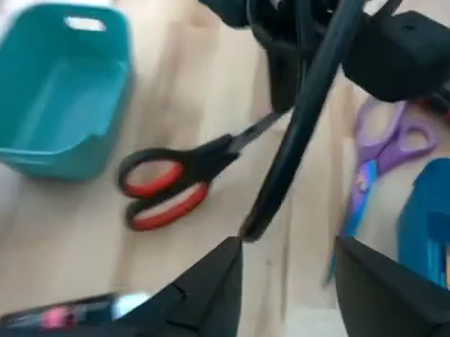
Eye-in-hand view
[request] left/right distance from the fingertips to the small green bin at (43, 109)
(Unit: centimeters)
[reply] 21 to the left
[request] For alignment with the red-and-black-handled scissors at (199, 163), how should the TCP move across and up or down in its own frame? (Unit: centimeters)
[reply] 5 to the left, then 3 down
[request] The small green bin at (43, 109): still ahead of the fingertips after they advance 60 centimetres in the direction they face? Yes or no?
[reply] no
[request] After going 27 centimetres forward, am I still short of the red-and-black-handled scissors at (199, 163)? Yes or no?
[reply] no
